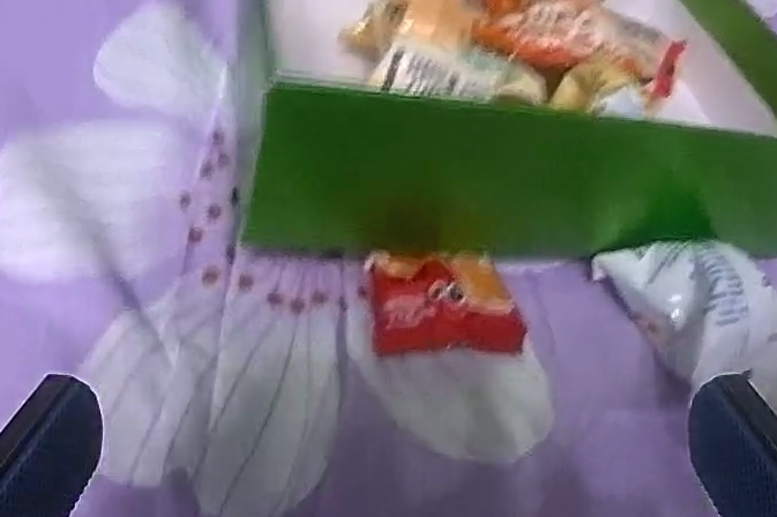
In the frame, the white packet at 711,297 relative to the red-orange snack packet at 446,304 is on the right.
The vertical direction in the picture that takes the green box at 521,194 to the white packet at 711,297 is down.
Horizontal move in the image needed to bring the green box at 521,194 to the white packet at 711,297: right.
